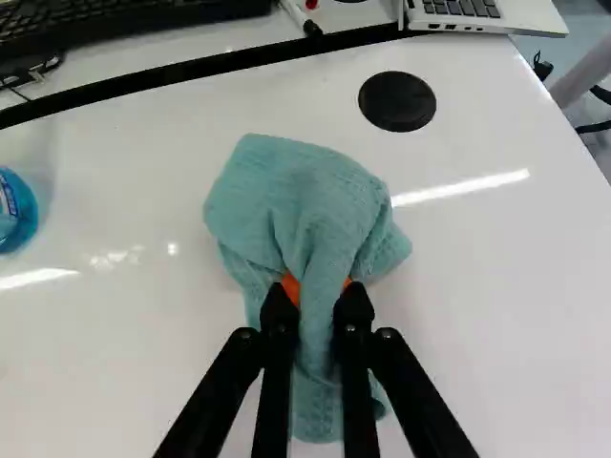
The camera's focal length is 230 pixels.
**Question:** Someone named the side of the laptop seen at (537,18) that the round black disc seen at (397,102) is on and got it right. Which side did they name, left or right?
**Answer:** left

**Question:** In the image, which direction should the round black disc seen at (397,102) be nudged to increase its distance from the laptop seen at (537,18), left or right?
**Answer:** left

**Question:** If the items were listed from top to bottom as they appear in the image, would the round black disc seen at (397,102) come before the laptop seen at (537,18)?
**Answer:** no

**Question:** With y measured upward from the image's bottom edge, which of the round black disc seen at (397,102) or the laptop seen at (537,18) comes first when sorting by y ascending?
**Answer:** the round black disc

